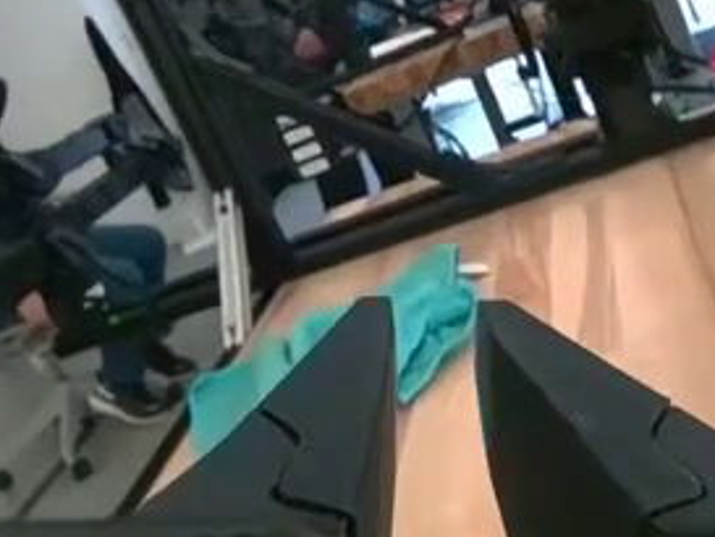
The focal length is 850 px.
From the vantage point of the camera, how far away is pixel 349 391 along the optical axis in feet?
0.26

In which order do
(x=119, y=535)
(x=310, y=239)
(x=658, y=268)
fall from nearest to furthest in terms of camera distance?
(x=119, y=535) → (x=658, y=268) → (x=310, y=239)

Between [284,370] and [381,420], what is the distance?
0.50m

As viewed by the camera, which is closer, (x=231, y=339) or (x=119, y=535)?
(x=119, y=535)

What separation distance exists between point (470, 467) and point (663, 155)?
376mm

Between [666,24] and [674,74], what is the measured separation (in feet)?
0.15

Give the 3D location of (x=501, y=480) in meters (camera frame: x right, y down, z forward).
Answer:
(0.016, 0.024, 0.098)

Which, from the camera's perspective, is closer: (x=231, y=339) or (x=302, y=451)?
(x=302, y=451)

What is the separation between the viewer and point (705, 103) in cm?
69.6

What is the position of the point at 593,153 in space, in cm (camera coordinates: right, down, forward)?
(20.4, -10.0, 72.7)

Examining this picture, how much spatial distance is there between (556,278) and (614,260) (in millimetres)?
41

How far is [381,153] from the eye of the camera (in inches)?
29.97

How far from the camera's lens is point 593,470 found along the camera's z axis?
72 millimetres

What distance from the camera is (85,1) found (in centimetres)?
359.3

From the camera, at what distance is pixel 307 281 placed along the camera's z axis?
2.661 feet

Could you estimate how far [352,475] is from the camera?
65 mm

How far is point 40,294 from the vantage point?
0.92 m

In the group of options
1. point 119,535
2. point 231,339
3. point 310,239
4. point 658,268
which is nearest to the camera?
point 119,535

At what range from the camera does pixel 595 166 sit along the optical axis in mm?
724

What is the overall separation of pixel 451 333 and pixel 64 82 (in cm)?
353.7

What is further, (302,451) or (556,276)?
(556,276)

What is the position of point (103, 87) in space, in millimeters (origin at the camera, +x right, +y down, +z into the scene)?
(-1112, -796, 3704)

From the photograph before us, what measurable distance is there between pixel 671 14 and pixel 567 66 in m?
0.09
